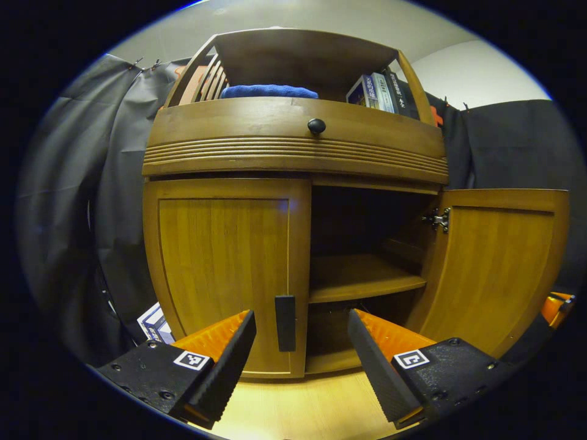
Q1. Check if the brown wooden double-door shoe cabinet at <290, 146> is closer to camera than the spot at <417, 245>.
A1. yes

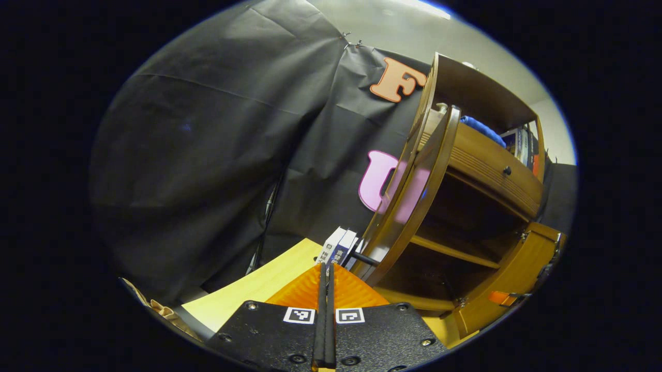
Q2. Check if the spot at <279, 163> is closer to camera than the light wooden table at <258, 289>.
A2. no

